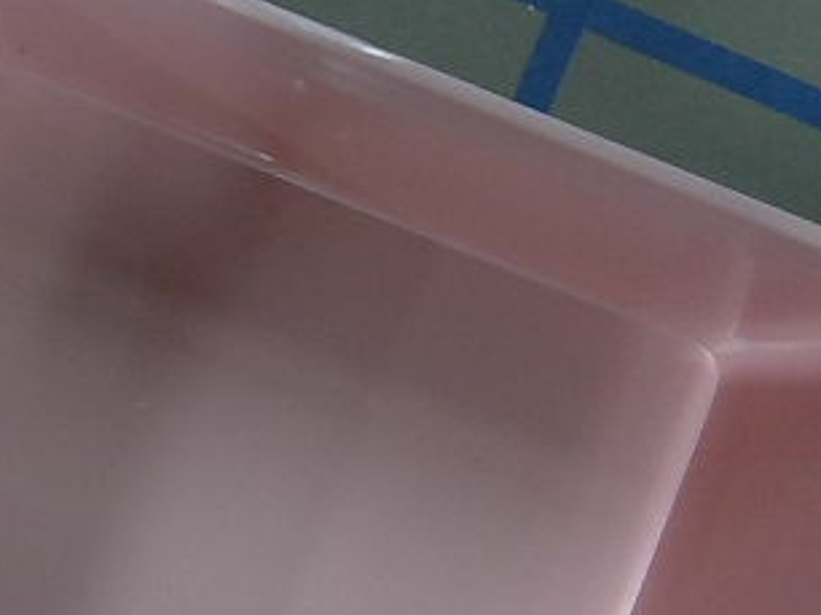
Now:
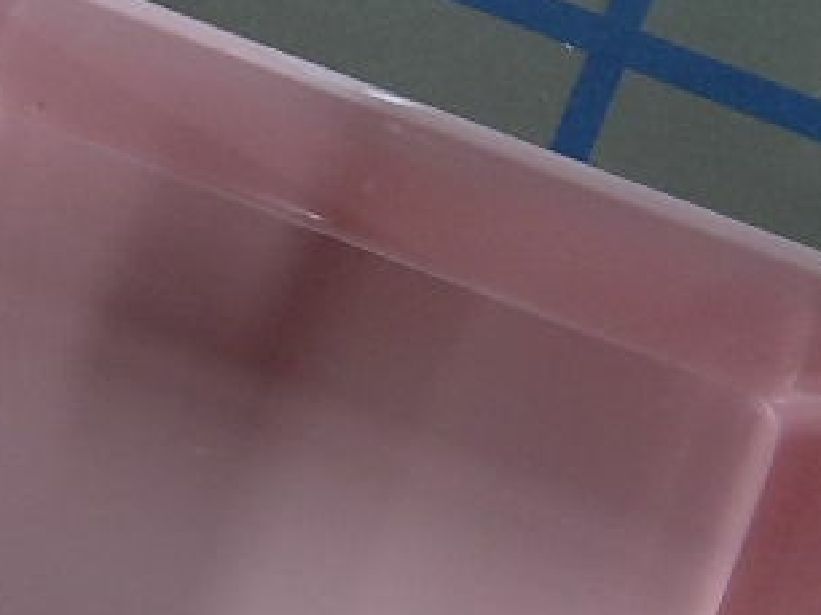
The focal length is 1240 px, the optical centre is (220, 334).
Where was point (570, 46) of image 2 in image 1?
[531, 7]
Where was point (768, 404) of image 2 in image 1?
[709, 351]
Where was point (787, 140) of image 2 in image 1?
[734, 103]
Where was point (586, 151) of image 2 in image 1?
[545, 106]
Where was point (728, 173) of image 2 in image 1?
[677, 132]
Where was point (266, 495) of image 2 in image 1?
[233, 433]
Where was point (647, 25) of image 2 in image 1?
out of view
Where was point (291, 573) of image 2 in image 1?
[255, 508]
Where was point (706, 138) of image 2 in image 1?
[658, 98]
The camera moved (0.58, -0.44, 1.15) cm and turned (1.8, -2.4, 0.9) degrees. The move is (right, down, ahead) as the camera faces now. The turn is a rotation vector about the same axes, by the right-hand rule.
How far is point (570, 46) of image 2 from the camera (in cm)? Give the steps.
Match in image 1: (531, 7)
Lens distortion: small
With the camera's turn undone = (531, 7) rotated by (-1.8, 2.4, -0.9) degrees = (579, 40)
Parallax in x = 579 - 570 = 9 px, too small to triangulate
Depth ≈ 31.8 cm
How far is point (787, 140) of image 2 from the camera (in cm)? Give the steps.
Match in image 1: (734, 103)
Lens distortion: small
With the camera's turn undone = (734, 103) rotated by (-1.8, 2.4, -0.9) degrees = (789, 131)
Parallax in y = 131 - 140 = -9 px, too small to triangulate
Depth ≈ 31.5 cm
